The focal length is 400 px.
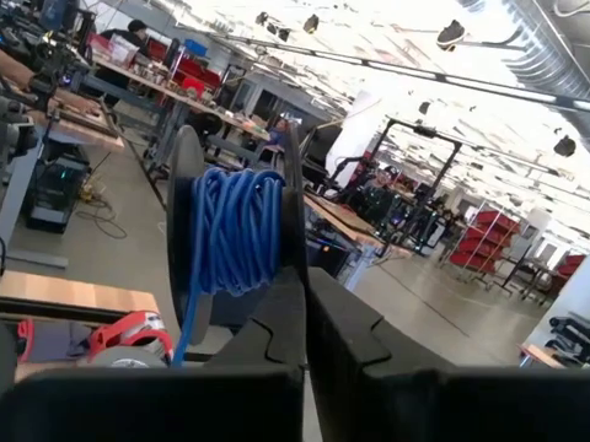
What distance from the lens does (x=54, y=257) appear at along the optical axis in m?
2.25

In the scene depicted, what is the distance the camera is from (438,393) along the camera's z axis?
39 mm

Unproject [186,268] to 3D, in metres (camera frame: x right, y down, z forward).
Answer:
(-0.033, 0.014, 0.117)

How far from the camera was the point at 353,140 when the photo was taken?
13.980ft

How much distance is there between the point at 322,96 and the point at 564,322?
379.6 cm

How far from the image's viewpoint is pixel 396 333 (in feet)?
0.23

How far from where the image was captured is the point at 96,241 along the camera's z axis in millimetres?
2686

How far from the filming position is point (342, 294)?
0.09 metres

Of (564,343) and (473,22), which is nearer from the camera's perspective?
(564,343)

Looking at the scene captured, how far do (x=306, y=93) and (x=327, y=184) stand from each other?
189.1 centimetres

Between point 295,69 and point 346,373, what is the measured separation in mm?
5708

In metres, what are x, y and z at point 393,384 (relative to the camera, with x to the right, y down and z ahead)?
(0.012, 0.020, 0.050)

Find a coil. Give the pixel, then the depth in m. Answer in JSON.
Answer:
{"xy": [232, 233], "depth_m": 0.117}

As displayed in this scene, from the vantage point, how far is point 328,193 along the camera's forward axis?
13.271 feet

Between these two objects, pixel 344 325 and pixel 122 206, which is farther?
pixel 122 206

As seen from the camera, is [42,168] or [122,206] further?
[122,206]

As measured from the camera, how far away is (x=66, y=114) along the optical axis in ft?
6.37

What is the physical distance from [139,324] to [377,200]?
3.27 meters
